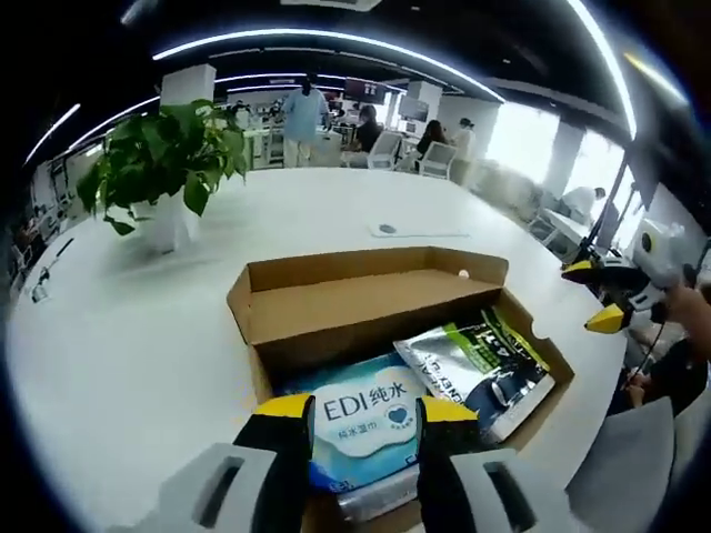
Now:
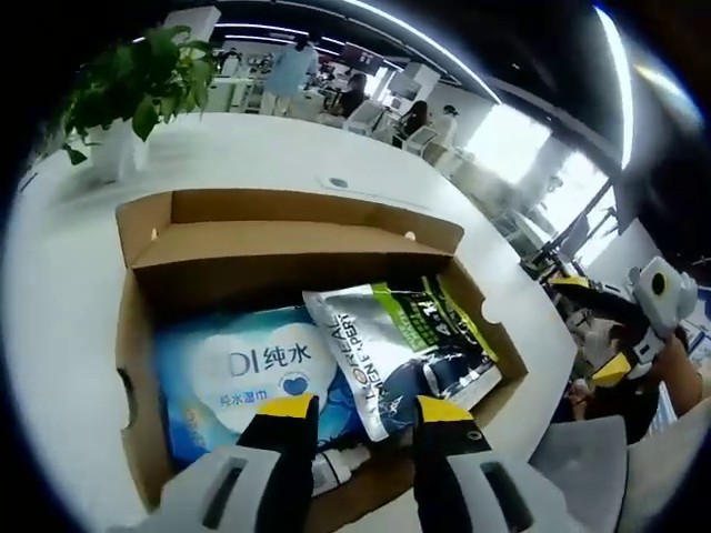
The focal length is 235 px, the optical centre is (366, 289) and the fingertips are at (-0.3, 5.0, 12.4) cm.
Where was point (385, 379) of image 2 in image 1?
[465, 398]
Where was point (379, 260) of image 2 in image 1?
[447, 306]
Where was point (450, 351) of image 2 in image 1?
[510, 368]
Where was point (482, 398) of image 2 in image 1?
[539, 402]
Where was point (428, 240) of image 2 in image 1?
[479, 276]
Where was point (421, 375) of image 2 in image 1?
[491, 392]
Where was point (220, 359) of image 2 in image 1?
[334, 403]
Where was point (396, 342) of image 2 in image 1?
[469, 369]
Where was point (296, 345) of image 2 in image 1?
[393, 384]
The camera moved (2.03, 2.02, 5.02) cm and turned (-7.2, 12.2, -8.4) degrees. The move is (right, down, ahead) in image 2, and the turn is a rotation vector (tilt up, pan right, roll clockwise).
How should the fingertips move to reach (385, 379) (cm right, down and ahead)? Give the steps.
Same point in image 1: (465, 398)
Lens distortion: too large to triangulate
Depth by eye ~ 14.7 cm
Right of the camera ~ 1.3 cm
Down from the camera ~ 6.0 cm
From the fingertips = (right, down, depth) - fingertips = (1.3, 6.0, 14.7) - (-0.3, 5.0, 12.4) = (1.6, 1.0, 2.3) cm
Between the fingers? no
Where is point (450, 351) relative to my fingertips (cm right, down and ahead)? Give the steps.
Same point in image 1: (510, 368)
Lens distortion: too large to triangulate
Depth by eye ~ 18.6 cm
Right of the camera ~ 7.1 cm
Down from the camera ~ 5.3 cm
From the fingertips = (right, down, depth) - fingertips = (7.1, 5.3, 18.6) - (-0.3, 5.0, 12.4) = (7.4, 0.3, 6.2) cm
Between the fingers? no
